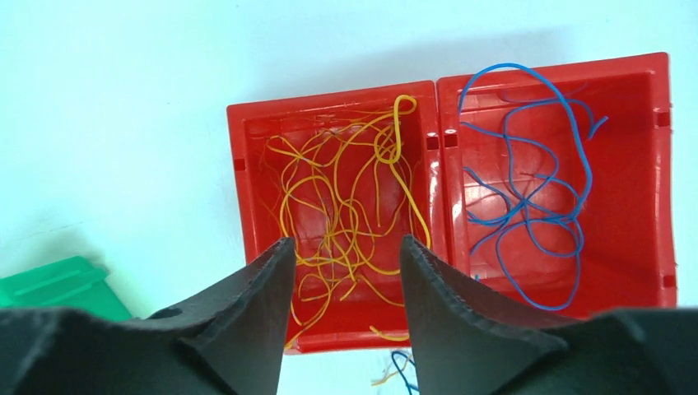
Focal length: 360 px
The two-part red bin at (621, 85) lies to the gripper's right.
In camera coordinates, the two-part red bin at (621, 85) has a depth of 7.7 inches.
